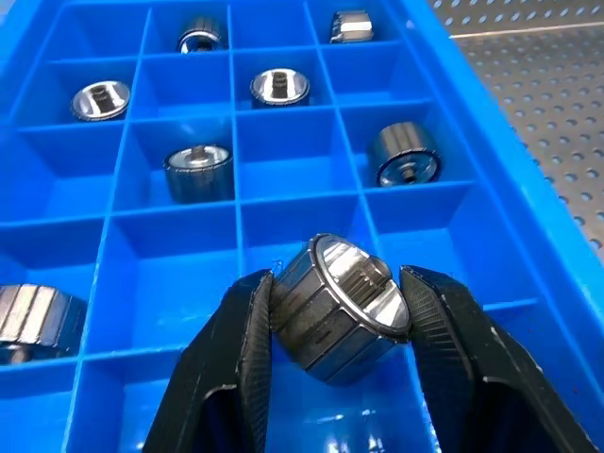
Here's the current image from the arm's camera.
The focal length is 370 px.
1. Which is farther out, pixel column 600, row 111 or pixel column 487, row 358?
pixel column 600, row 111
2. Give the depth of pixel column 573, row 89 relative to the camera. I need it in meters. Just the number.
0.273
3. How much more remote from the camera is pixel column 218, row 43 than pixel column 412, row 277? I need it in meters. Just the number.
0.137
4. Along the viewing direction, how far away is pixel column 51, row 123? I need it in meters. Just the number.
0.196
